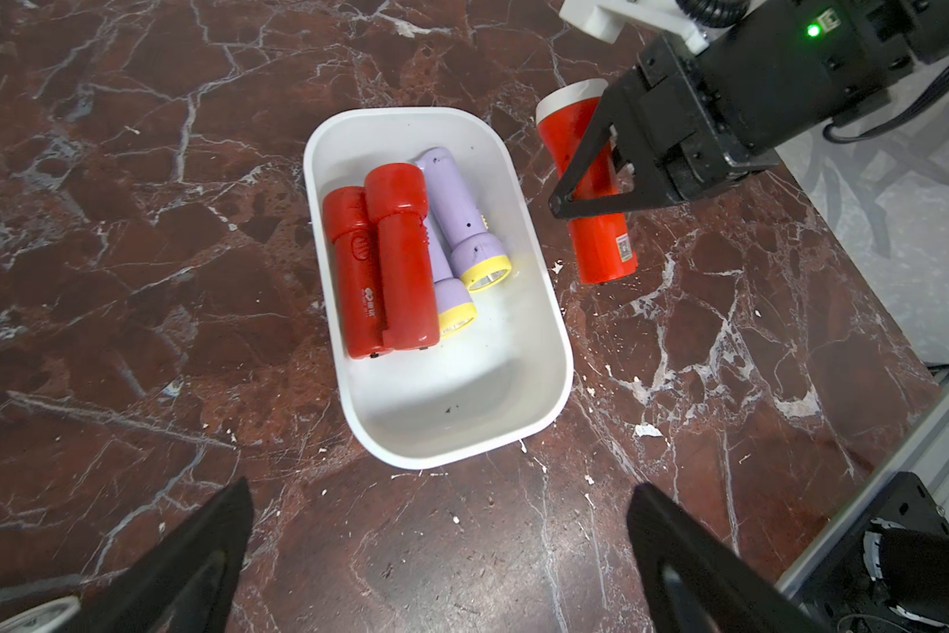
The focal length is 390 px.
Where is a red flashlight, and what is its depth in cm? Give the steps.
Pixel: (396, 181)
Opposite edges: (392, 164), (415, 348)
Size in the image = sqrt((415 - 392)^2 + (348 - 164)^2) = 185 px
True size: about 12.1 cm
Distance from the camera = focal length * true size / size in the image = 390 * 12.1 / 185 = 25.5 cm
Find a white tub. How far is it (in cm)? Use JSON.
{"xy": [439, 404], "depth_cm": 31.1}
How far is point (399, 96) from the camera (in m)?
0.40
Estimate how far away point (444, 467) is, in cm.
29.9
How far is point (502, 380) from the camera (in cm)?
32.8
